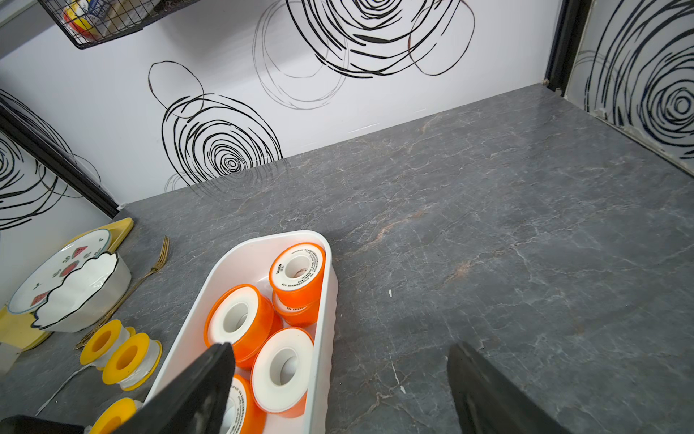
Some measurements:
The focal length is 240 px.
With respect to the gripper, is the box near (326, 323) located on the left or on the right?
In this image, the box near (326, 323) sits on the gripper's left.
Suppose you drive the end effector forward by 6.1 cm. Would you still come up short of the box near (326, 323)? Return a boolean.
true
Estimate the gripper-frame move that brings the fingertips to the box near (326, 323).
The fingertips will meet the box near (326, 323) after a gripper-frame move of 1.4 cm left, 9.9 cm down and 10.0 cm forward.
